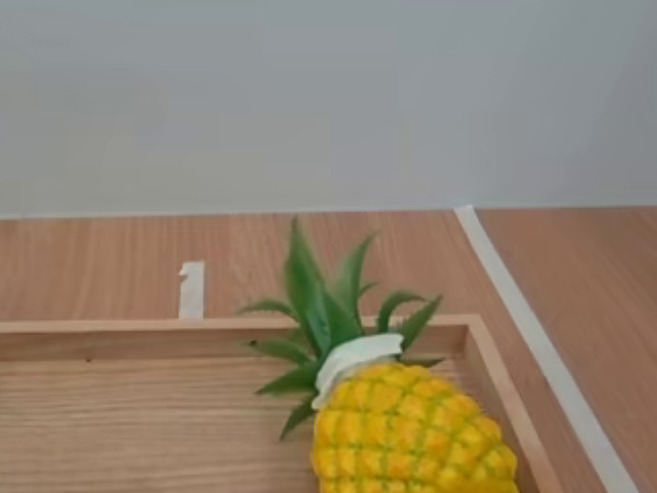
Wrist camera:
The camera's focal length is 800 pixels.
What's the z-distance of the spot at pixel (x=29, y=132) from the camera?
452 millimetres
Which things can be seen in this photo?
Toy pineapple, wooden tray, white tape strips
If I'm looking through this camera, how far away is the spot at pixel (x=161, y=206)?
484 millimetres
Need depth of the spot at pixel (x=109, y=19) from the camera.
429 millimetres
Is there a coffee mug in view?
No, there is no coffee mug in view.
What's the distance to the toy pineapple seen at (x=413, y=469) from the camera position?
220 millimetres
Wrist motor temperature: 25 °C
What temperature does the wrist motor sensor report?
The wrist motor sensor reports 25 °C.
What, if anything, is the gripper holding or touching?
Nothing visible; no gripper in view
